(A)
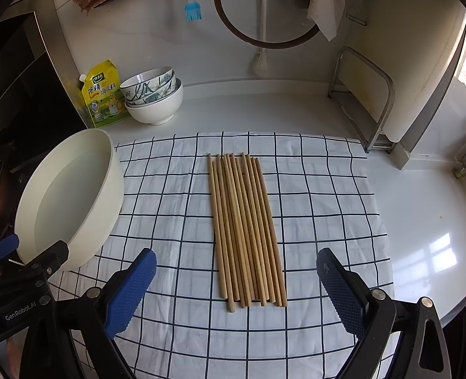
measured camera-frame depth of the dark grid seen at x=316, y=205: 28.4 cm
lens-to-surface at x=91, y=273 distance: 24.1 cm
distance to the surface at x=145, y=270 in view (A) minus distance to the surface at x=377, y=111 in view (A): -19.7 cm
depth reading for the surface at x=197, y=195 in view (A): 30.9 cm
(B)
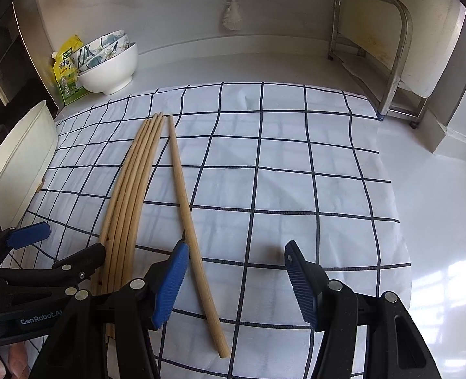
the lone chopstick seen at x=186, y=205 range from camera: 14.9 cm
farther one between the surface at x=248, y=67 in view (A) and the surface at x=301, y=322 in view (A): the surface at x=248, y=67 in view (A)
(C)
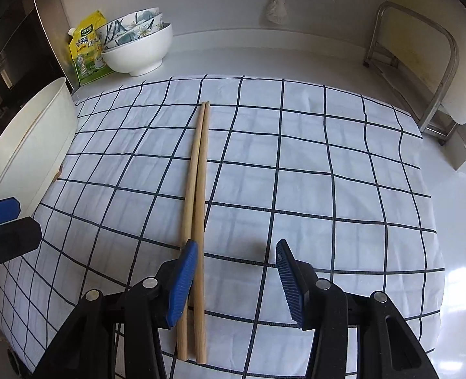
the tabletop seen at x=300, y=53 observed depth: 30.0 cm
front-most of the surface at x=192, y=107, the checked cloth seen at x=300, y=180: the checked cloth seen at x=300, y=180
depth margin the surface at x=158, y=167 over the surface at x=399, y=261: 6.4 cm
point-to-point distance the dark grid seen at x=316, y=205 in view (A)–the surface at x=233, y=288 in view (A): 17.0 cm
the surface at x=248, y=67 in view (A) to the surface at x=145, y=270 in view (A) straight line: 48.1 cm
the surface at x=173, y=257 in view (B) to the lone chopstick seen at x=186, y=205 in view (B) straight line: 5.6 cm
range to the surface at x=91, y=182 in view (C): 17.1 cm
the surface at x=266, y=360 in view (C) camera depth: 9.0 cm
